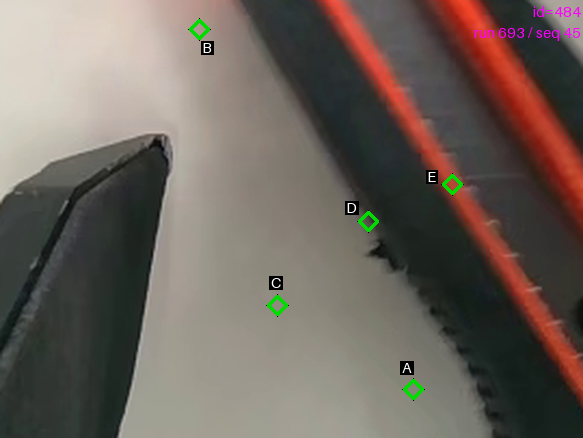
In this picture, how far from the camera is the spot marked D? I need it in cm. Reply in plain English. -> The camera sees the spot marked D at a depth of 11.1 centimetres.
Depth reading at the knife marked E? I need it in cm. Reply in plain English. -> The camera's distance to the knife marked E comes out to 10.1 centimetres.
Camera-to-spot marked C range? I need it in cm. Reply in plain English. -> From the lens, the spot marked C is about 11.0 centimetres away.
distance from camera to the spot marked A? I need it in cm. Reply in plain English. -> The spot marked A has a depth from the camera of 11.1 centimetres.
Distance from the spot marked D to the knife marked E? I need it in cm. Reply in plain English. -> The knife marked E and the spot marked D are 1.4 centimetres apart.
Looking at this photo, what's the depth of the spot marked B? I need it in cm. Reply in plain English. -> From where the picture was taken, the spot marked B is about 11.0 centimetres away.
